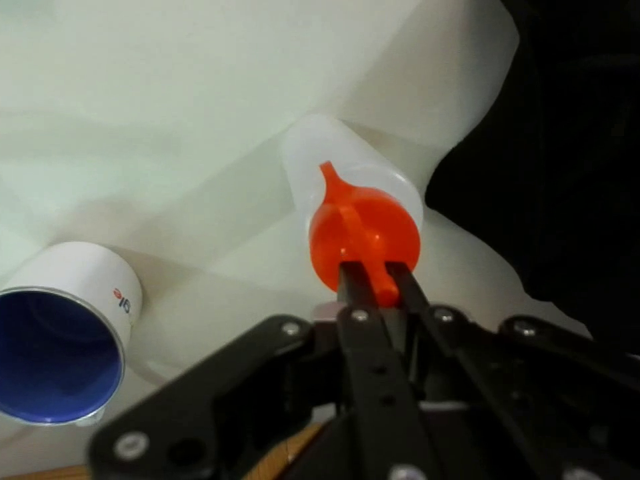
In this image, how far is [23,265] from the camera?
13.71 inches

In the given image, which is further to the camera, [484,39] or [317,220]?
[484,39]

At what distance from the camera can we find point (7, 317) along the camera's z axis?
0.315 m

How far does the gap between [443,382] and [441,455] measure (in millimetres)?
29

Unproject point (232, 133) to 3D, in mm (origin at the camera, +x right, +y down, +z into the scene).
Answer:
(-62, -75, 340)

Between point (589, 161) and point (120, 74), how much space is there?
1.015ft

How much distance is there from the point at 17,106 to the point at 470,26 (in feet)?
1.011

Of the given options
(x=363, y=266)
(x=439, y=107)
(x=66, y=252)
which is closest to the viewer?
(x=363, y=266)

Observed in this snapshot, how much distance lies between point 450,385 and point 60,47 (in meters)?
0.316

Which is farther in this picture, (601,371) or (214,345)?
(214,345)

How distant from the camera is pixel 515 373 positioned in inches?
3.95

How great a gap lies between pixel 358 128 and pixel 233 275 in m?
0.146

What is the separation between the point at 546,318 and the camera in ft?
1.447

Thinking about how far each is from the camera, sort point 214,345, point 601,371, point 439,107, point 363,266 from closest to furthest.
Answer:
point 601,371 < point 363,266 < point 439,107 < point 214,345

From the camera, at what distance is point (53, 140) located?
1.054ft

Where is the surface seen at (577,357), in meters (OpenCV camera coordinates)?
(0.057, 0.026, 0.113)

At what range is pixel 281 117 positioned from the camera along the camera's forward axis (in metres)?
0.341

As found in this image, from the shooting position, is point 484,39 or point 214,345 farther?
point 214,345

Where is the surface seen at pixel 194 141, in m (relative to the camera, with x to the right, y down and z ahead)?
(-0.088, -0.069, 0.337)

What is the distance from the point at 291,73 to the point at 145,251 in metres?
0.168

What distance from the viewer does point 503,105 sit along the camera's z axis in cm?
32.8

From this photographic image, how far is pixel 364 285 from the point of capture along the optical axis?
0.491 ft

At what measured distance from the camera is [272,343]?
11.3 cm
